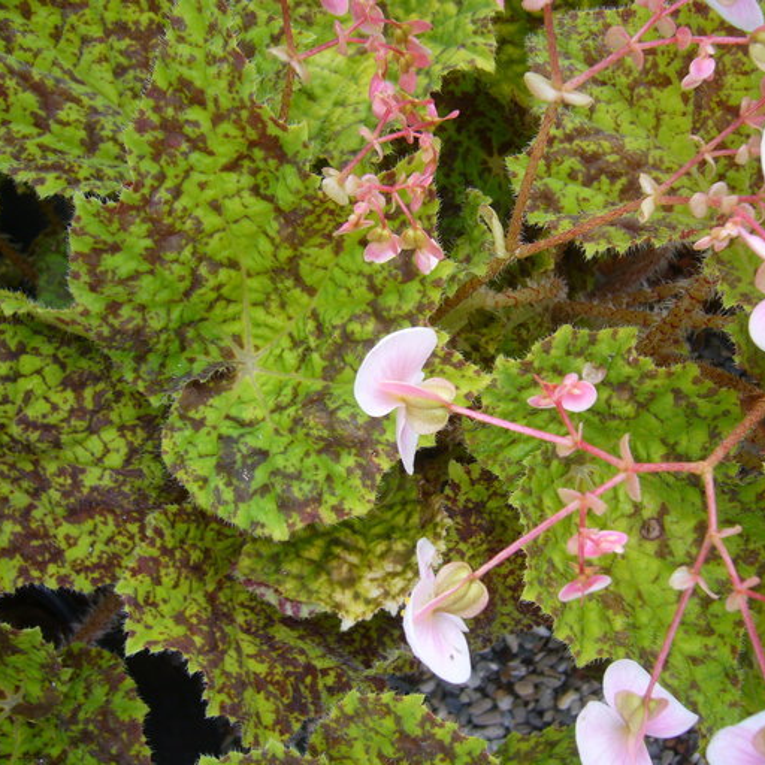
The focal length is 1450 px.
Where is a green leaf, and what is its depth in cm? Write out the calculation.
Position in the image: (647, 525)
Edges: (564, 327), (683, 698)
Size in the image = √((683 − 564)² + (698 − 327)²) = 390 px
Actual size ≈ 8.3 cm
Distance from the camera = focal length × actual size / size in the image = 1450 × 8.3 / 390 = 30.9 cm
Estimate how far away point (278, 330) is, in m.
0.328
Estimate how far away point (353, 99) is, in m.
0.335
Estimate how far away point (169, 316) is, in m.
0.319
